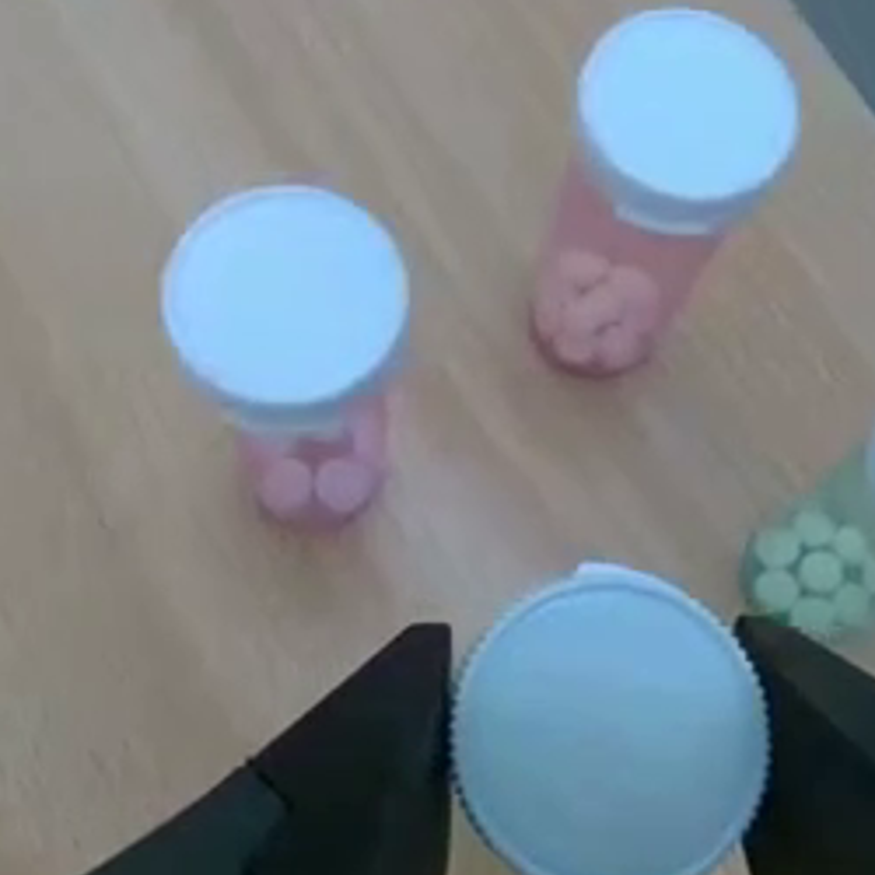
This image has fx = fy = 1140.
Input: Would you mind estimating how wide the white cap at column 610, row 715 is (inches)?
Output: 0.9
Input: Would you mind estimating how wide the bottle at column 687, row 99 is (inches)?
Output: 0.9
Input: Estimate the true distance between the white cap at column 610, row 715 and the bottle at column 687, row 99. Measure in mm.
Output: 80
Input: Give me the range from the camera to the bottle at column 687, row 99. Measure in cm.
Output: 13.4
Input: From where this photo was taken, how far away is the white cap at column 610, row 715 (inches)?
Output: 3.4
